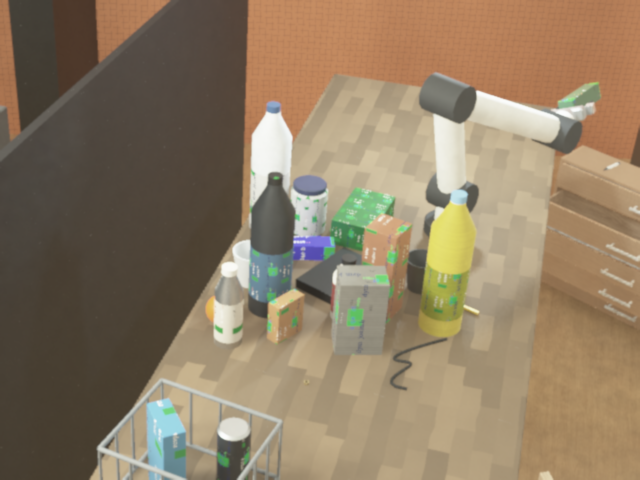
From the camera's viewpoint, is the box @ (359, 216) closer in than the spot at (167, 217)?
Yes
Which object has the greater depth, the spot at (251, 204) or the bottle @ (228, 309)?
The spot at (251, 204)
Say whether the spot at (232, 393) is located less than 0.8 metres from the camera that shot this.
No
In this image, which is closer: the spot at (570, 343) or the spot at (287, 474)?
The spot at (287, 474)
In this picture, how far from the camera is the spot at (236, 315) in meters?
2.03 metres
